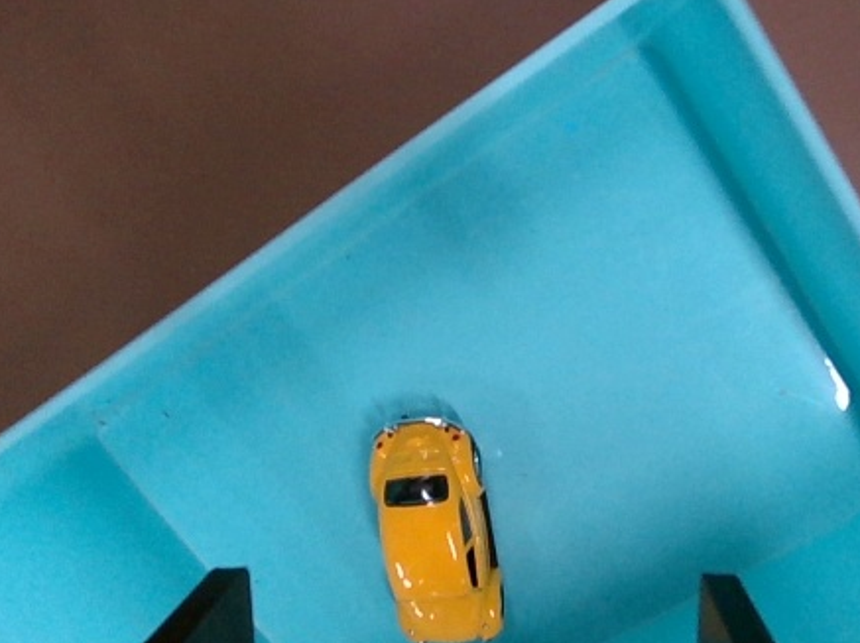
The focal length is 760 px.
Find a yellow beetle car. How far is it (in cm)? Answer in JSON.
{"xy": [424, 459], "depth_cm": 31.2}
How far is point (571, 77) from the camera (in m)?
0.289
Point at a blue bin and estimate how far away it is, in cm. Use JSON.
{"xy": [620, 266], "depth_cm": 31.0}
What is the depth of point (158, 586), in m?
0.332
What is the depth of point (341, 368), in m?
0.330
